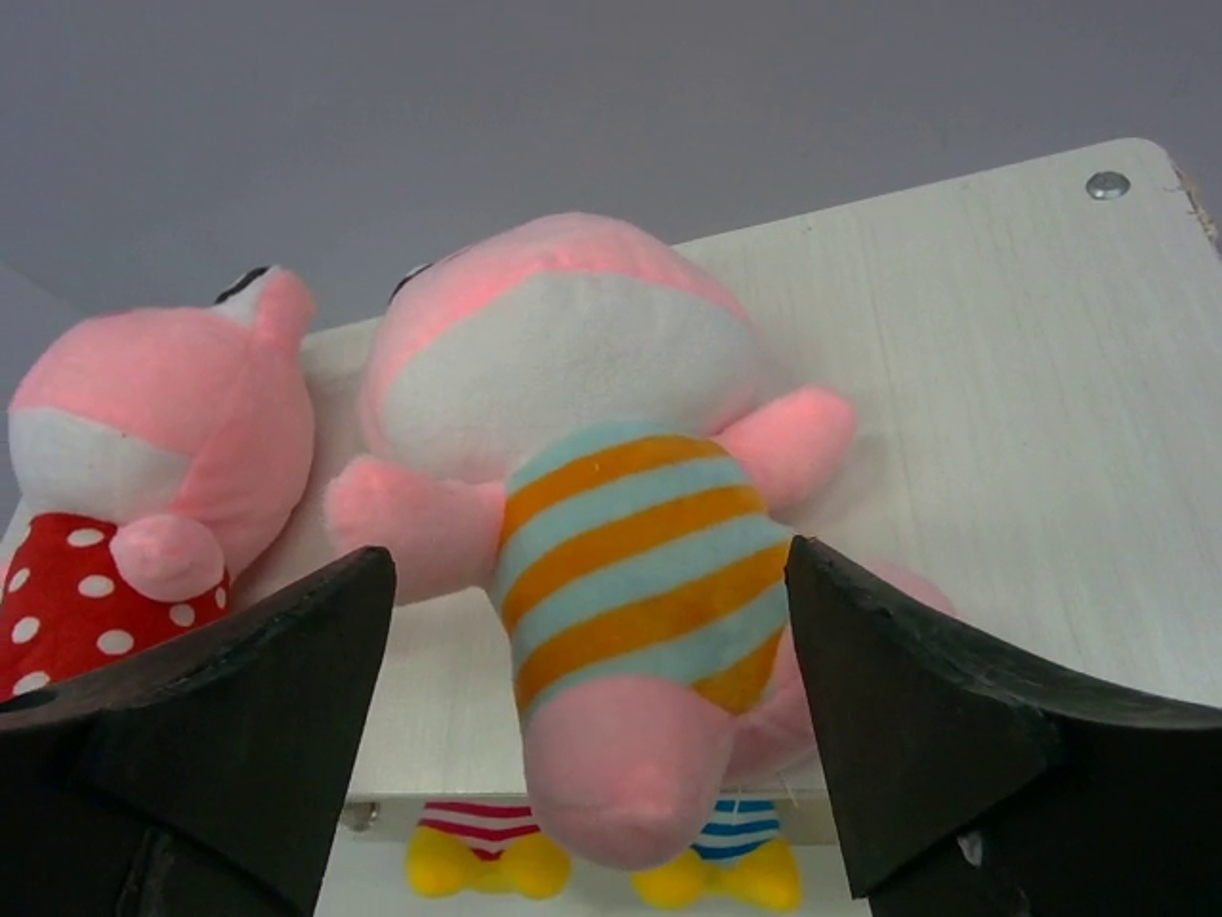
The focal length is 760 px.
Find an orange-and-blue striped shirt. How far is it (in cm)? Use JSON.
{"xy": [642, 554], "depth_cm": 15.7}
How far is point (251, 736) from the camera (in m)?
0.092
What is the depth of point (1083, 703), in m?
0.070
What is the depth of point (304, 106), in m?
0.500
